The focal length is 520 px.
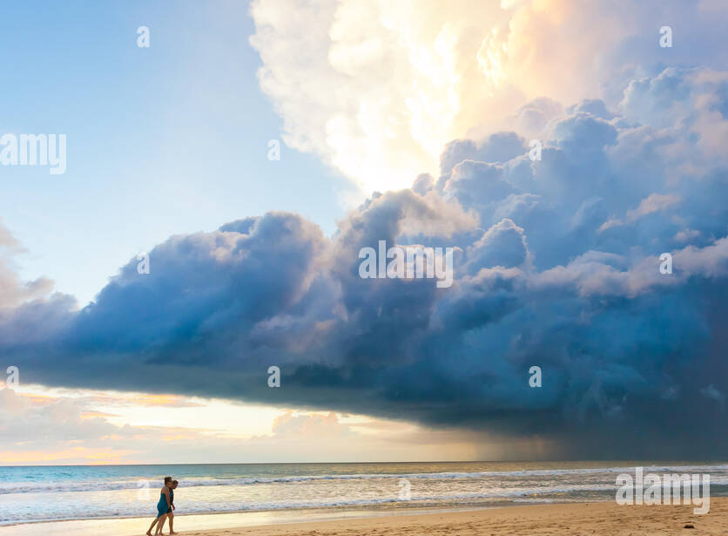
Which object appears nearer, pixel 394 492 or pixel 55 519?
pixel 55 519

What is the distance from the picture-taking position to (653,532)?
1669 cm

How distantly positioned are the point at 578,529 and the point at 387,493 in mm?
27377

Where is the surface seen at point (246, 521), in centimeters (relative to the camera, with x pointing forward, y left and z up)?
(2448, 556, -1231)

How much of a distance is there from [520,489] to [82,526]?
1385 inches

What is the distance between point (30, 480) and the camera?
247 feet

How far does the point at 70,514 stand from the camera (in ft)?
93.5

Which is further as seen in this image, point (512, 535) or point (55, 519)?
point (55, 519)

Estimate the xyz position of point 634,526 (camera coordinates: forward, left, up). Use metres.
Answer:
(18.10, -10.31, -9.89)

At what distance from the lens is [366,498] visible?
1522 inches

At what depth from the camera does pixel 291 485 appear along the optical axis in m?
55.2

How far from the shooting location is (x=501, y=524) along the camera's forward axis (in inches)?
825

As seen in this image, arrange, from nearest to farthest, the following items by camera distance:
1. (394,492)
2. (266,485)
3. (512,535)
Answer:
(512,535) < (394,492) < (266,485)

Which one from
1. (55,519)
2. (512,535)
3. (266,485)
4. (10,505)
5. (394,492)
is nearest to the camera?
(512,535)

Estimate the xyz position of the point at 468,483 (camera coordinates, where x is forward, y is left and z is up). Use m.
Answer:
(57.97, -12.40, -25.52)

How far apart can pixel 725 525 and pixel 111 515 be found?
29.1 metres

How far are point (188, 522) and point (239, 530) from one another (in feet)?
17.1

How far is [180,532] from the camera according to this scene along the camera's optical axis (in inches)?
825

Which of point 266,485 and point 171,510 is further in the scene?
point 266,485

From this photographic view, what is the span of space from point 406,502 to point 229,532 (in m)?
17.5

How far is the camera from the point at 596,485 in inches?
1789

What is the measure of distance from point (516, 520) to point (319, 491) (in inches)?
1117

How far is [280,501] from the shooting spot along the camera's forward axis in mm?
35720
